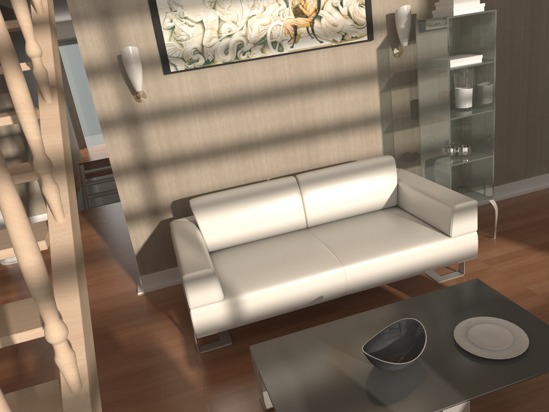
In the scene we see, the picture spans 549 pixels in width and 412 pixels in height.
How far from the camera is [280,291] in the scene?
8.57 ft

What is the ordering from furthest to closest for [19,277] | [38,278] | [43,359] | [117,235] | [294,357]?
[117,235]
[19,277]
[43,359]
[294,357]
[38,278]

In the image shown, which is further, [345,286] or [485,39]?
[485,39]

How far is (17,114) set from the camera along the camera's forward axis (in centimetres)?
139

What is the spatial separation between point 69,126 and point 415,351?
7830 mm

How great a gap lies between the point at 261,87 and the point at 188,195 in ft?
3.04

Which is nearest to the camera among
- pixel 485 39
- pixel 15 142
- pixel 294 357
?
pixel 294 357

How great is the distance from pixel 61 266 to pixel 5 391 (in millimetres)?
1748

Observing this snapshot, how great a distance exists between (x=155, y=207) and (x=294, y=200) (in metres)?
1.02

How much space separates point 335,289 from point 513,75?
100 inches

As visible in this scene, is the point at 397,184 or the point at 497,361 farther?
the point at 397,184

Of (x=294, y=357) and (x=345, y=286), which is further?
(x=345, y=286)

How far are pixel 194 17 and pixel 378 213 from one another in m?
1.79

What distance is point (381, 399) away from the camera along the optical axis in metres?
1.82

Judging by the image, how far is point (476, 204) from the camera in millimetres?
2810

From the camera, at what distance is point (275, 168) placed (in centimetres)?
358

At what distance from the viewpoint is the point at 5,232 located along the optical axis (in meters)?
1.55

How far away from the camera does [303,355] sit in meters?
2.13

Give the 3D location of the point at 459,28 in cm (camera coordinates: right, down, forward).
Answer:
(131, -125, 335)

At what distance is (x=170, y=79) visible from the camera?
3.19 metres

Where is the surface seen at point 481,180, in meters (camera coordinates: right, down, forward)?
(1.53, -0.19, 3.52)

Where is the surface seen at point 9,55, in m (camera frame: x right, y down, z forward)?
(-0.74, -0.42, 1.33)

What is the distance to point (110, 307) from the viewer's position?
3.41 meters
